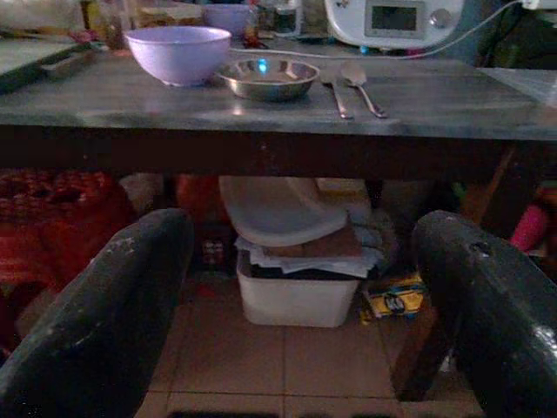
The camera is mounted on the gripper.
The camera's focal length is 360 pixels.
Prompt: For this image, is the spot at pixel (318,209) less than 200cm away from the camera?
A: No
B: Yes
Response: B

Prompt: What depth does the camera see the spot at pixel (64,231) at?
A: 94cm
B: 66cm
Response: B

Prompt: The spot at pixel (300,363) further away than the spot at pixel (357,70)?
A: No
B: Yes
Response: B

Prompt: Is the spot at pixel (157,179) farther from the camera than the spot at pixel (14,232), or is it the other way around?
A: the spot at pixel (157,179)
B: the spot at pixel (14,232)
Response: A

Prompt: Give me the depth of the spot at pixel (224,144).
A: 22cm
B: 45cm
C: 90cm
D: 11cm
Response: B

Prompt: How far do you reckon the spot at pixel (14,232) is from the spot at pixel (300,363)?
A: 182cm
B: 113cm
C: 70cm
Response: C

Prompt: Now find how far the spot at pixel (318,209) is from the spot at pixel (357,70).
A: 44cm
B: 11cm
C: 28cm
D: 18cm
Response: A

